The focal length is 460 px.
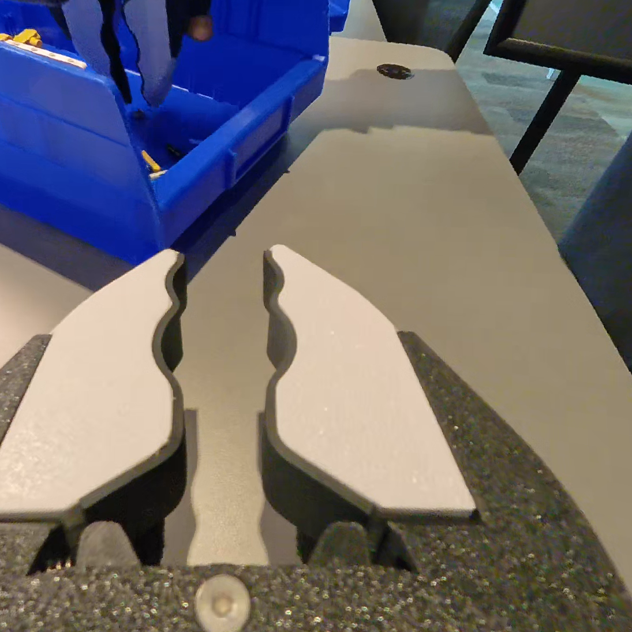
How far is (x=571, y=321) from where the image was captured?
0.881 ft

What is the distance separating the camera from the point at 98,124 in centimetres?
15.8

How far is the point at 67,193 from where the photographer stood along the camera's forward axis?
20.0 cm

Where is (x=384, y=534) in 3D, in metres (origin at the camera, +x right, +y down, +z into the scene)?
(0.008, 0.029, 0.068)

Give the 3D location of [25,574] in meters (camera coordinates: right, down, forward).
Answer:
(-0.035, 0.031, 0.052)

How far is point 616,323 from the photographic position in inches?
10.63

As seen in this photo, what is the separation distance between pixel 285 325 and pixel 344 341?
0.041 ft

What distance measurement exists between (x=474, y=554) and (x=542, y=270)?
0.257 metres

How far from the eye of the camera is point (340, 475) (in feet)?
0.231

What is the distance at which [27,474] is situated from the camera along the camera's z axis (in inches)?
2.44

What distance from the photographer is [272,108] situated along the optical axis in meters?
0.259

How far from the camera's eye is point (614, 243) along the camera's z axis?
0.272 metres

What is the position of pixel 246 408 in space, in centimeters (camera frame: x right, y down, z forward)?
(-3.1, 3.7, 19.3)

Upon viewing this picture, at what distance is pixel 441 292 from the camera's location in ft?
0.865
